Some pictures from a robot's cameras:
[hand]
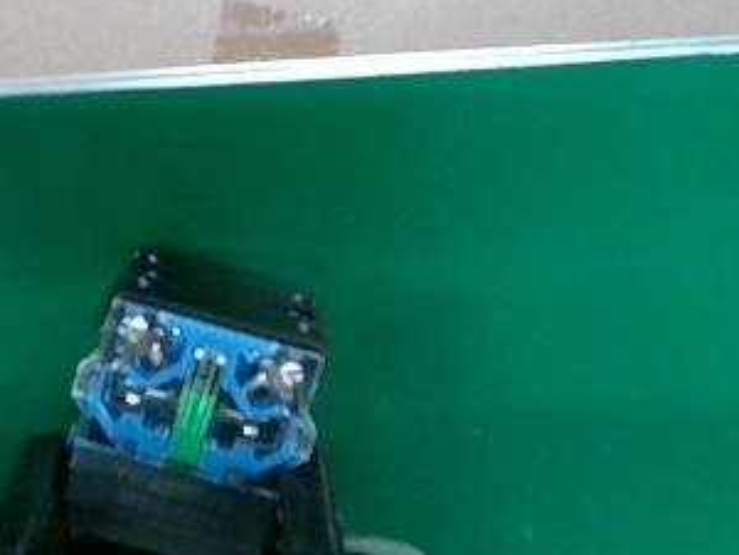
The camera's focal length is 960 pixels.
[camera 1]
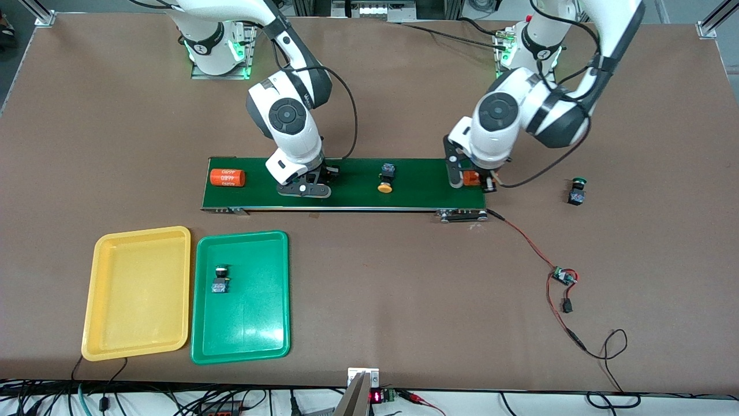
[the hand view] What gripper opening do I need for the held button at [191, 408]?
3.4 centimetres.
